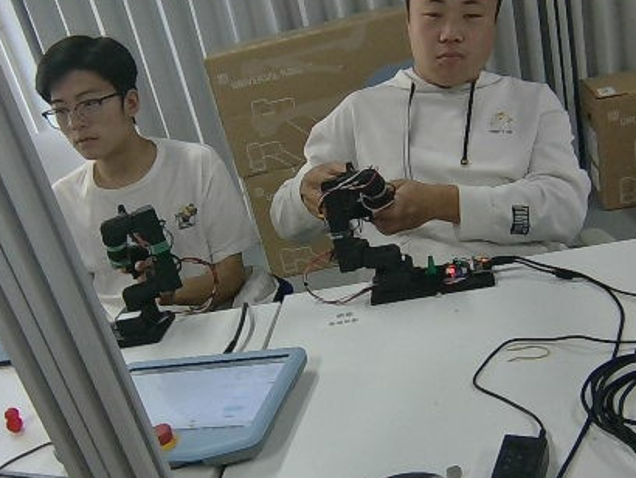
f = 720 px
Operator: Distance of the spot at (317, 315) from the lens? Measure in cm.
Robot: 113.2cm
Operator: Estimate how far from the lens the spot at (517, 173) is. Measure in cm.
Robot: 137.7cm
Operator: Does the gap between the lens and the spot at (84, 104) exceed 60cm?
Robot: yep
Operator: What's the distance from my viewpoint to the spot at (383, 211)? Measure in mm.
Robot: 1251mm
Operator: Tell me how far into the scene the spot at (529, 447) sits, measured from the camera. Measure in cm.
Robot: 70.7cm
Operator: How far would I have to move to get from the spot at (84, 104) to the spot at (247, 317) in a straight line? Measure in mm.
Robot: 570mm
